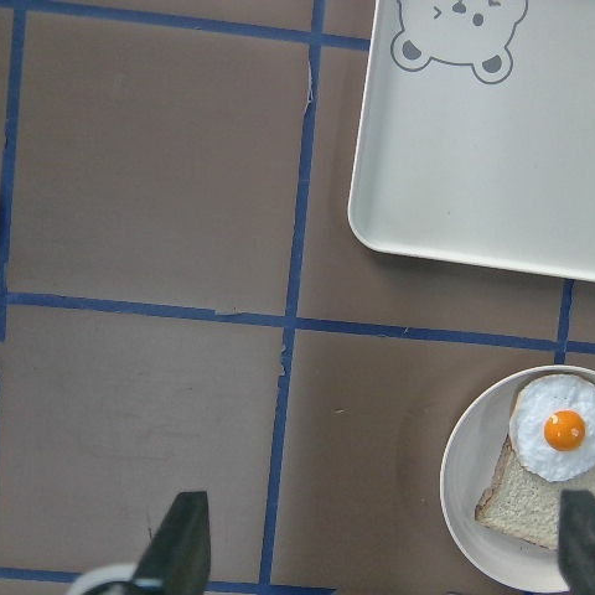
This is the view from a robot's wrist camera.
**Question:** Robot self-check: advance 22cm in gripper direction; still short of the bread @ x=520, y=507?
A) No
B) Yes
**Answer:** B) Yes

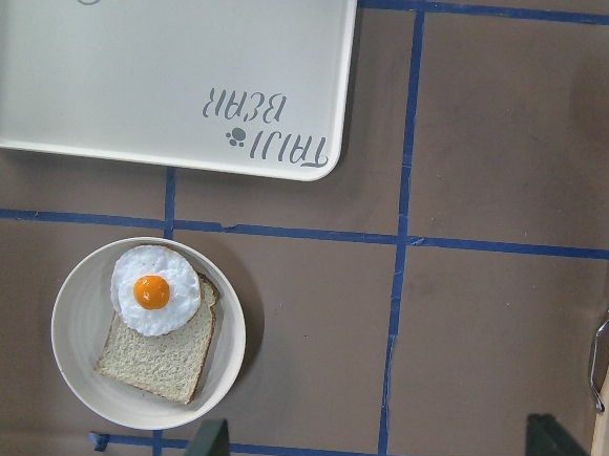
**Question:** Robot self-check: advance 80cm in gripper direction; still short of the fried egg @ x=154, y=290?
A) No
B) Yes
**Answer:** A) No

